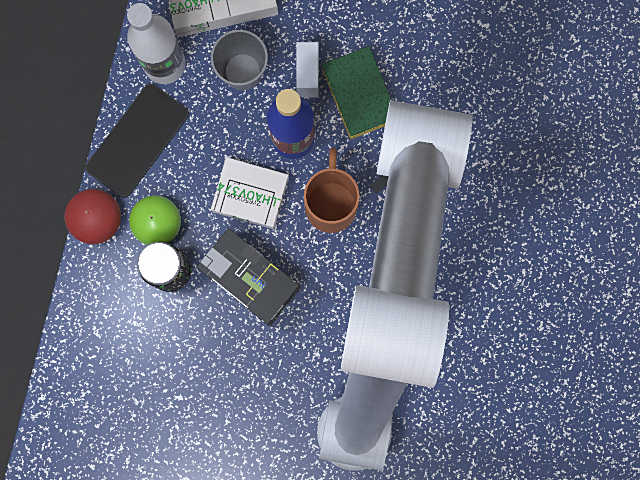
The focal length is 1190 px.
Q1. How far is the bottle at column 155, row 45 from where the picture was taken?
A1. 1.5 meters

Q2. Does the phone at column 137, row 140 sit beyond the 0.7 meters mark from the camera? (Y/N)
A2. Y

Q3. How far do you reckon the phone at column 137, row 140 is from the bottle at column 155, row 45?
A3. 0.2 meters

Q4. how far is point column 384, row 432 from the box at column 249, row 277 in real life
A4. 0.3 meters

